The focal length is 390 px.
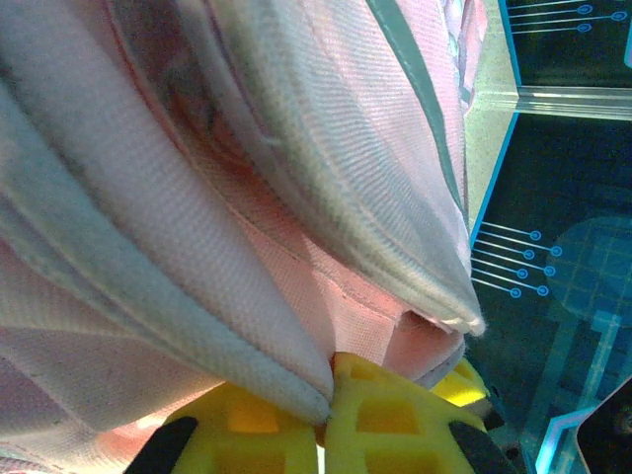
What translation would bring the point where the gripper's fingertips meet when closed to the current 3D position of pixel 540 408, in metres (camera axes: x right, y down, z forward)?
(0.375, 0.253, 0.543)

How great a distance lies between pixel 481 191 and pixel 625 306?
288mm

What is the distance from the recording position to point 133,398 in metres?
0.07

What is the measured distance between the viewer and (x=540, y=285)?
676 millimetres

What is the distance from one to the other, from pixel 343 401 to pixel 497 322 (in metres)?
0.72

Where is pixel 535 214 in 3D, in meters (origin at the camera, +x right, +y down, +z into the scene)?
(0.407, -0.040, 0.707)

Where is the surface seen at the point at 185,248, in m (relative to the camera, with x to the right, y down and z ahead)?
(-0.019, 0.002, 0.056)

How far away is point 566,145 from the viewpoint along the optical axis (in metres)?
0.71

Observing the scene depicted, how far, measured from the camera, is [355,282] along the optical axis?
3.50 inches

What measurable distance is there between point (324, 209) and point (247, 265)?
0.02 m

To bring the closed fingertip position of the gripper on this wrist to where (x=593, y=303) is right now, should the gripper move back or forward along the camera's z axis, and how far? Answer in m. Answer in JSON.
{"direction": "forward", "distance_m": 0.537}

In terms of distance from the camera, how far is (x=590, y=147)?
68.5 cm

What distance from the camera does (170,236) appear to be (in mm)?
54

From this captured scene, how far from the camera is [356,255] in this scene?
79 millimetres

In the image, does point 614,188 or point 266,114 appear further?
point 614,188

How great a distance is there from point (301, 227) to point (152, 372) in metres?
0.04

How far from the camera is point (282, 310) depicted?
0.07 m

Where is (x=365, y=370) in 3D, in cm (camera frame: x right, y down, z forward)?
(1.0, 2.8, 8.1)

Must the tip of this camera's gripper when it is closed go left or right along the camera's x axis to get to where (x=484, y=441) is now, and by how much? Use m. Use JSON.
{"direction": "right", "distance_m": 0.024}

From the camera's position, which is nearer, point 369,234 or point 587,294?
point 369,234

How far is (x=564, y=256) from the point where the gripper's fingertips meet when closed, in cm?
71.9

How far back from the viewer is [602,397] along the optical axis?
597 millimetres

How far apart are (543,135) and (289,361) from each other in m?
0.83

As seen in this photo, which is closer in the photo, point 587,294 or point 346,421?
point 346,421

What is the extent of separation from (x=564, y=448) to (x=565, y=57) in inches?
25.04
